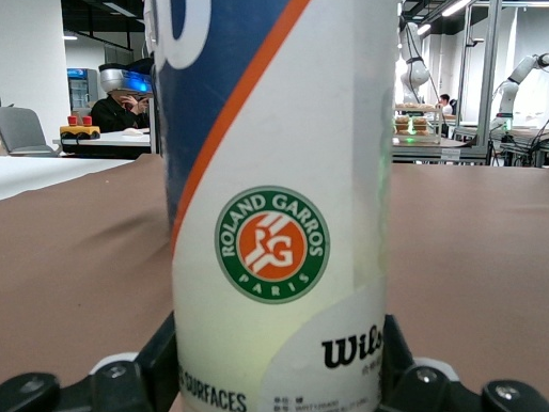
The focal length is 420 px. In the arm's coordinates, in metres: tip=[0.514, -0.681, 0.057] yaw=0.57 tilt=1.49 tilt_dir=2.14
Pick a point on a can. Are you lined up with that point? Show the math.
Can: at (276, 53)
Where the gripper would land if lowered vertically: below the picture
Offset right in the picture ≈ 0.002 m
Offset up in the picture ≈ -0.056 m (measured parallel to the ground, though from here the point appears above the landing spot)
Picture right, in the arm's axes = (cos(yaw), sin(yaw)) = (cos(0.57), sin(0.57)) = (0.842, 0.540)
Picture up, in the arm's axes = (-sin(yaw), cos(yaw)) = (-0.540, 0.842)
Move = offset right × picture right + offset up × picture up = 0.002 × (0.842, 0.540) + (-0.056) × (-0.540, 0.842) = (0.032, -0.046) m
New position = tip + move = (0.514, -0.681) + (0.032, -0.046) = (0.546, -0.727) m
Length of the move = √(0.032² + (-0.046)²) = 0.056 m
Lined up (within 0.02 m)? 0.056 ≥ 0.02, so no
